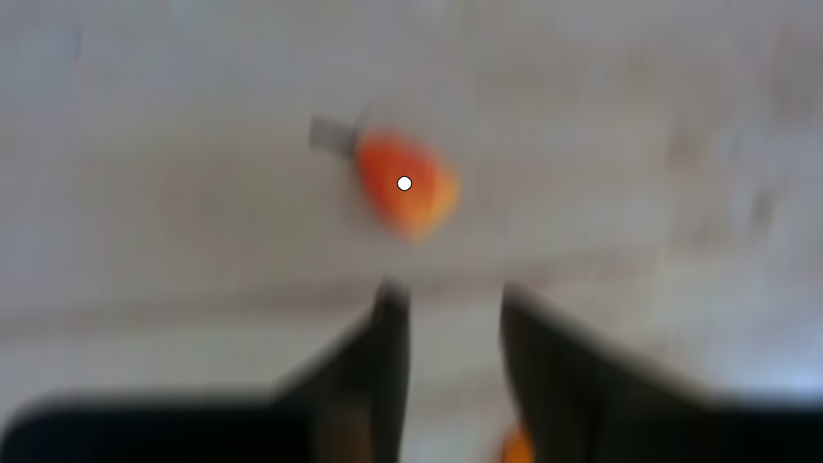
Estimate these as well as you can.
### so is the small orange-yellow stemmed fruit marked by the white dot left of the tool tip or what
yes

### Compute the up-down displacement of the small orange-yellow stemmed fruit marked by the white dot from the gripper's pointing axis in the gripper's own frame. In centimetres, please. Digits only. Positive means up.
2.7

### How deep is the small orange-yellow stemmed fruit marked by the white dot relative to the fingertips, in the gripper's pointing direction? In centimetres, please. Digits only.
2.6

